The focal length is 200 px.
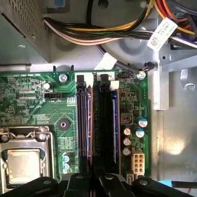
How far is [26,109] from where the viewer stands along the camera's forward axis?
0.590 feet

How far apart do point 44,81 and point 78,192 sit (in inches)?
4.52

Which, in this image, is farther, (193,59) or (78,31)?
(78,31)

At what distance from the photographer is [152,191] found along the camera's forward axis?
0.328 ft

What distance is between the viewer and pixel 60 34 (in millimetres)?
170

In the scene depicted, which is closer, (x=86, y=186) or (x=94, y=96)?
(x=86, y=186)

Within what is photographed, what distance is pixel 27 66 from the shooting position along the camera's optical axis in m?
0.182

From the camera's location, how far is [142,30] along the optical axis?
18.9cm

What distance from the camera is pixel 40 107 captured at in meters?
0.181

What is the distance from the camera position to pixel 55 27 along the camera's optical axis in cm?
16.8

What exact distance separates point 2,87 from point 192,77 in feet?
0.620

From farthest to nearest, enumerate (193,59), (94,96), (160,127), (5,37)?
(160,127) > (94,96) > (193,59) > (5,37)

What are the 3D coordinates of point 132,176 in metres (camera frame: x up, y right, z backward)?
(-0.071, 0.030, -0.185)

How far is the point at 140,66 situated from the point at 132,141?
73 mm

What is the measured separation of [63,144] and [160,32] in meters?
0.128

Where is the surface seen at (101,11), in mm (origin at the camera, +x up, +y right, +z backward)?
(84, 2, -194)

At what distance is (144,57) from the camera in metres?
0.202
